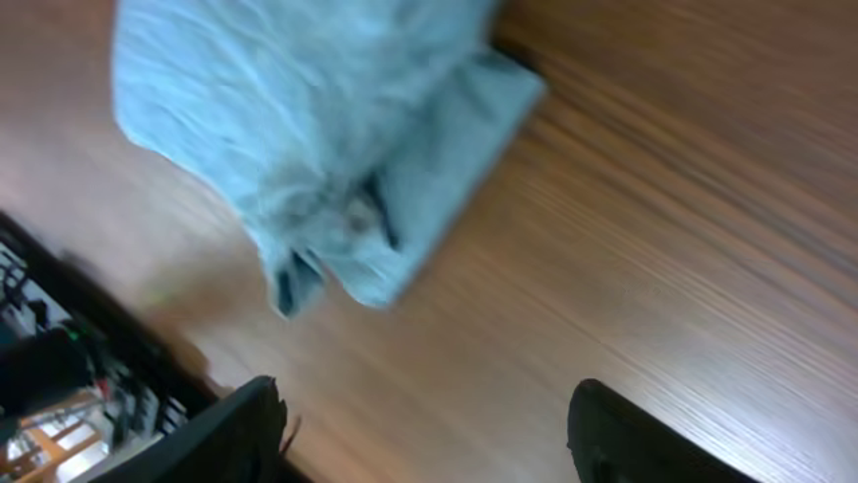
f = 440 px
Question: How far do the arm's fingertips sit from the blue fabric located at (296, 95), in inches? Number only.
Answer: 6.6

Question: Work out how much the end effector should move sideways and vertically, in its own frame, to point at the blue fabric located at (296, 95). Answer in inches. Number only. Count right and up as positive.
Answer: [-2.5, 1.9]

